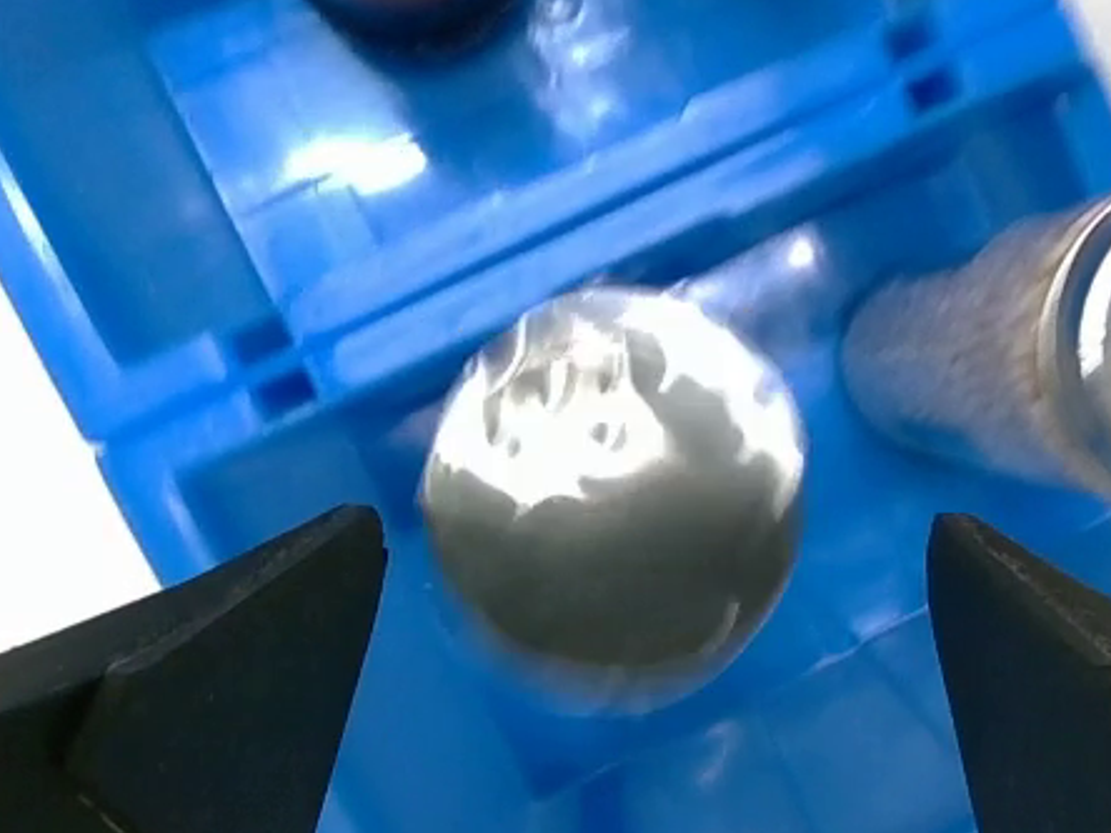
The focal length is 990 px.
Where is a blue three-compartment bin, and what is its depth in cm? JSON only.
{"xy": [256, 231], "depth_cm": 28.3}
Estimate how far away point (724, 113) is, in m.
0.185
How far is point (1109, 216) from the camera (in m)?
0.162
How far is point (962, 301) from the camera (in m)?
0.205
